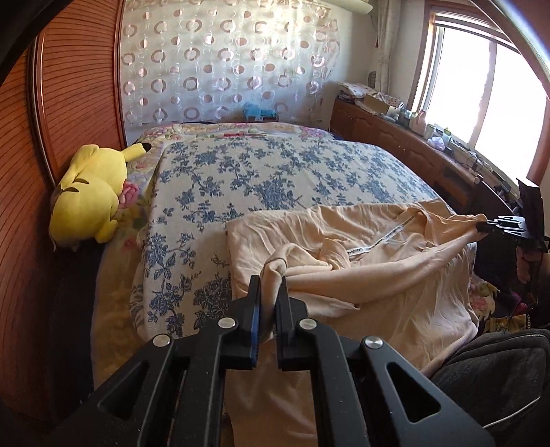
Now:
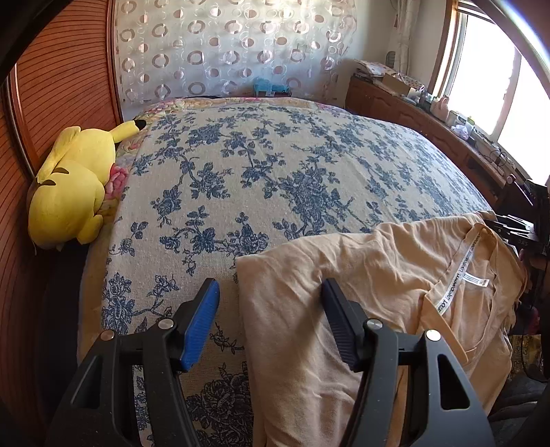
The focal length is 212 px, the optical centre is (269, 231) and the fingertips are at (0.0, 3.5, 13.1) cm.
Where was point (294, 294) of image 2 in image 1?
[255, 233]
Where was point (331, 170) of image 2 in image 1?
[290, 179]
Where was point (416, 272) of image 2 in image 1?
[338, 232]
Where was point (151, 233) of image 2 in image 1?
[177, 214]
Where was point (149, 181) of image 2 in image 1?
[172, 186]
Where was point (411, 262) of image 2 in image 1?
[336, 228]
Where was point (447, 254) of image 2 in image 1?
[374, 227]
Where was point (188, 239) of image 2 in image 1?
[199, 216]
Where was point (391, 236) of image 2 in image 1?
[319, 211]
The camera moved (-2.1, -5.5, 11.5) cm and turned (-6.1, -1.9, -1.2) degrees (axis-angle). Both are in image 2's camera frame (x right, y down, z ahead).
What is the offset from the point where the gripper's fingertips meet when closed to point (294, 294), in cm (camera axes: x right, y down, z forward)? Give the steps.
In image 1: (255, 233)
Lens distortion: small
Without the rotation = (255, 233) rotated by (6.1, 1.9, 1.2) degrees = (262, 210)
Parallax in y = 210 − 294 = -84 px
Pixels from centre = 210 − 231 = -21 px
Depth = (focal length × move down − pixels from centre × move ahead) ÷ parallax = (212 × (-5.5) − (-21) × 11.5) ÷ (-84) = (-1166 − (-241.5)) ÷ (-84) = -924.5 ÷ (-84) = 11.0 cm
Right of the camera = (x − centre x) × depth ÷ focal length = (294 − 269) × 11.0 ÷ 212 = 1.3 cm
Down from the camera = (y − centre y) × depth ÷ focal length = (294 − 231) × 11.0 ÷ 212 = 3.3 cm
Offset = (right, down, depth) − fingertips = (1.3, 3.3, 11.0) − (0.0, 3.5, 13.1) = (1.3, -0.2, -2.1) cm
Between the fingers? yes
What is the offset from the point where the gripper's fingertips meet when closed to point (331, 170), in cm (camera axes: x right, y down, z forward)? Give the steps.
In image 1: (290, 179)
Lens distortion: too large to triangulate
Estimated depth ≈ 22.5 cm
Right of the camera ≈ 6.9 cm
Down from the camera ≈ -6.9 cm
Offset = (right, down, depth) − fingertips = (6.9, -6.9, 22.5) − (0.0, 3.5, 13.1) = (6.9, -10.4, 9.4) cm
Between the fingers? no
